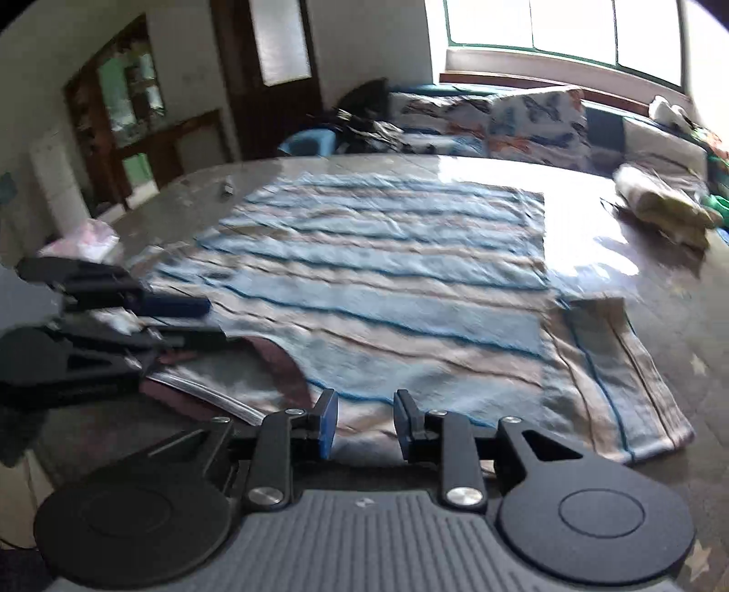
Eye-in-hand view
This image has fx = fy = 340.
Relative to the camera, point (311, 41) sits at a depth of 1.70 m.
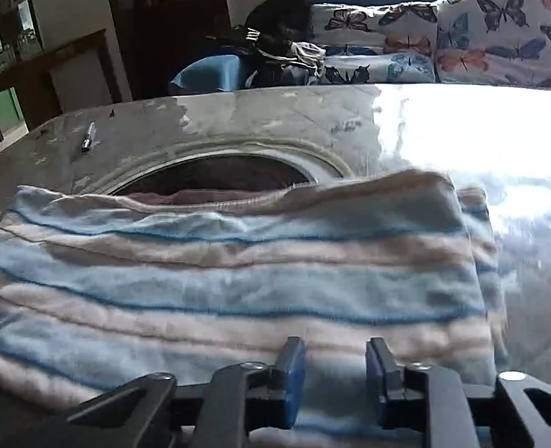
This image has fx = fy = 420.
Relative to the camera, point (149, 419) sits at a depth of 0.07 m.
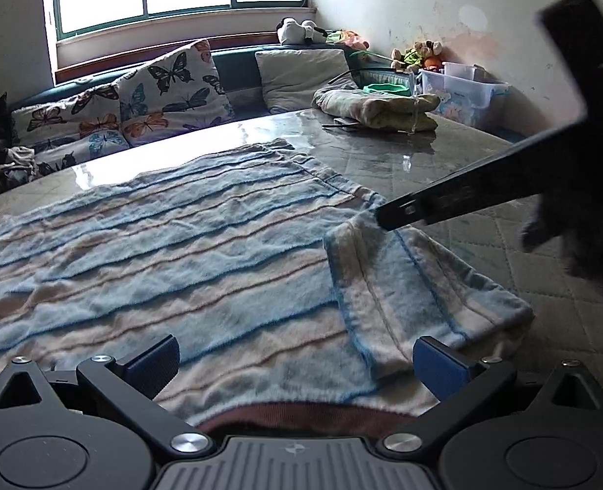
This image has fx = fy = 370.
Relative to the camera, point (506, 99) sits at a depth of 1.60 m.
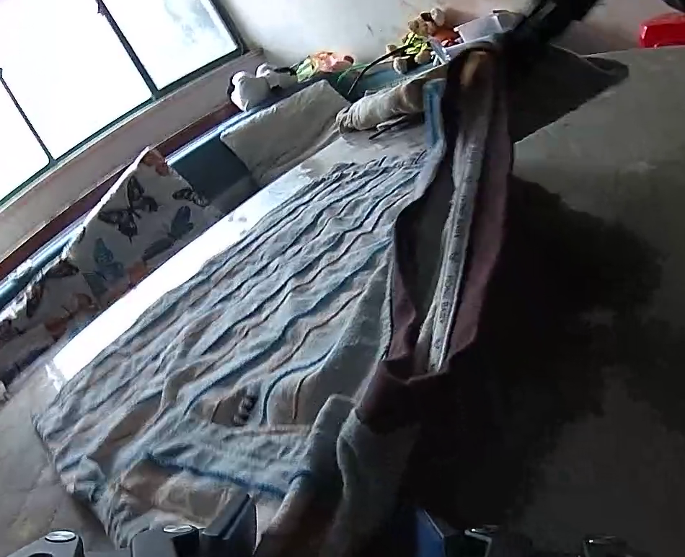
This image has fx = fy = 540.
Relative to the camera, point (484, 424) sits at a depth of 0.18 m.
